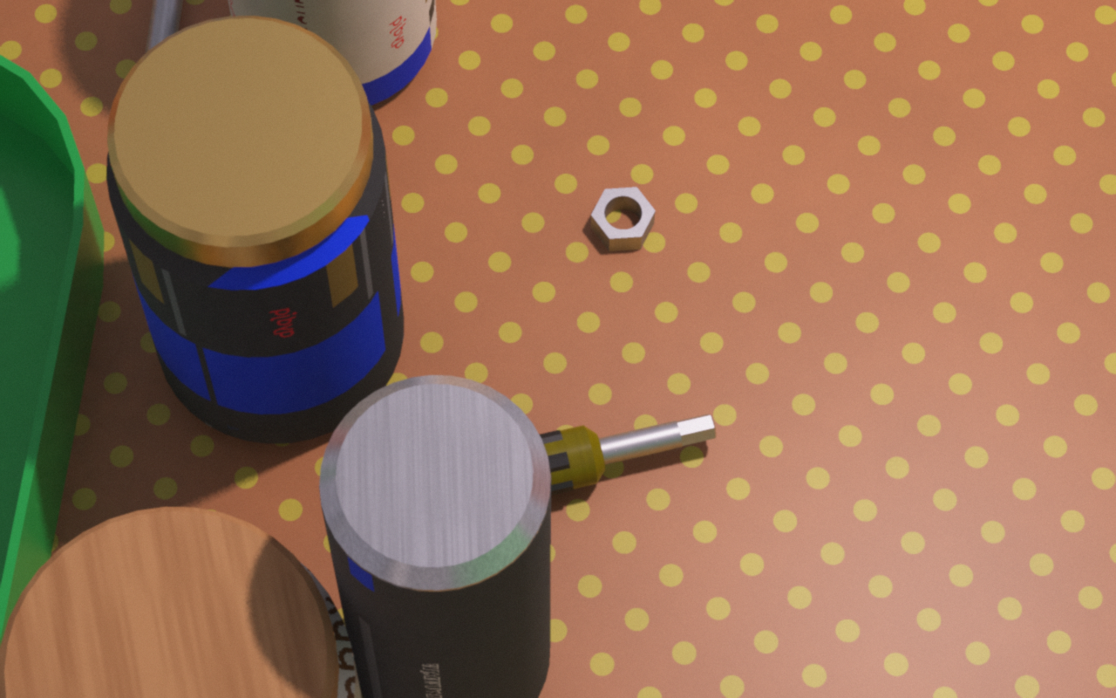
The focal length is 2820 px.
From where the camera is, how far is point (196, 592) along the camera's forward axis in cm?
67.2

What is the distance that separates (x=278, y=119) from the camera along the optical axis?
27.15 inches

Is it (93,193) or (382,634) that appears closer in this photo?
(382,634)

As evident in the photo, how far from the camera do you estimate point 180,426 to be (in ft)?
2.597

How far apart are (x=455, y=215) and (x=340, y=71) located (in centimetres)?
13.0

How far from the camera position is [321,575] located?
774mm

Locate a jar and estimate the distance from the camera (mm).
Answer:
[258, 226], 678 mm

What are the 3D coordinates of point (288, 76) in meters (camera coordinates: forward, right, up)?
(0.695, -0.067, 0.067)

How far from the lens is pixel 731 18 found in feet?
2.779

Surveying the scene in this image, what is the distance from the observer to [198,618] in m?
0.669

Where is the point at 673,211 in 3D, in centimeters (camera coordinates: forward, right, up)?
(82.0, 3.4, 4.0)

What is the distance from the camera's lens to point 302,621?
2.194 ft

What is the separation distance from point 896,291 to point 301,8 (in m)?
0.188

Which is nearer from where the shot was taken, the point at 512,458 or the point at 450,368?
the point at 512,458

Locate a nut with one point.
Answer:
(626, 202)

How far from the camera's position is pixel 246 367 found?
736mm

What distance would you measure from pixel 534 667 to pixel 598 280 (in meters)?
0.134

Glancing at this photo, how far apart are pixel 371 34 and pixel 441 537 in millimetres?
206

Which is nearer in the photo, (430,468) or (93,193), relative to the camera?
(430,468)
